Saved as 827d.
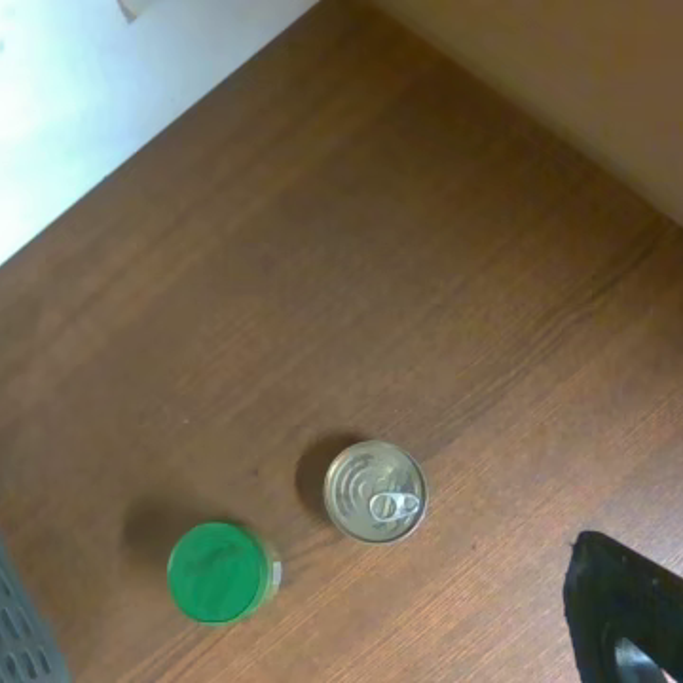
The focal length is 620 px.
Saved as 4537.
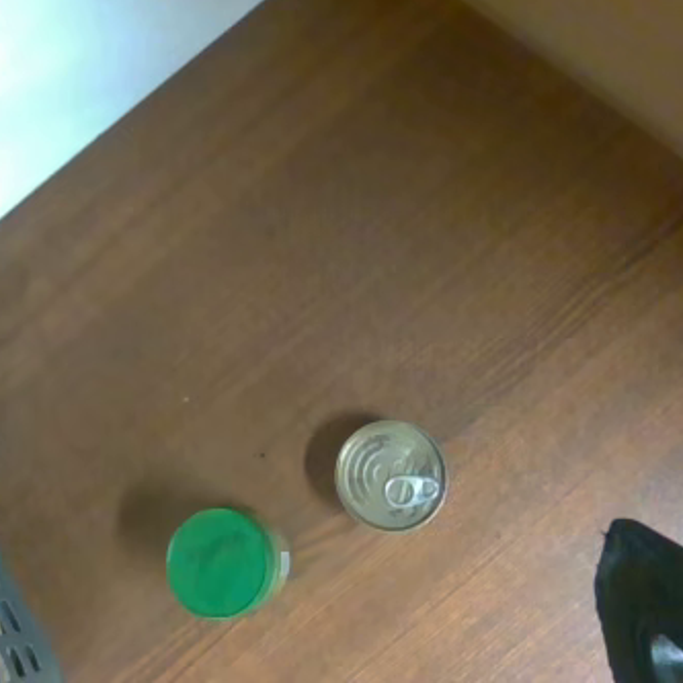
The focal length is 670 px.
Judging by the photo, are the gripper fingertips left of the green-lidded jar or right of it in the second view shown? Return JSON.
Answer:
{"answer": "right"}
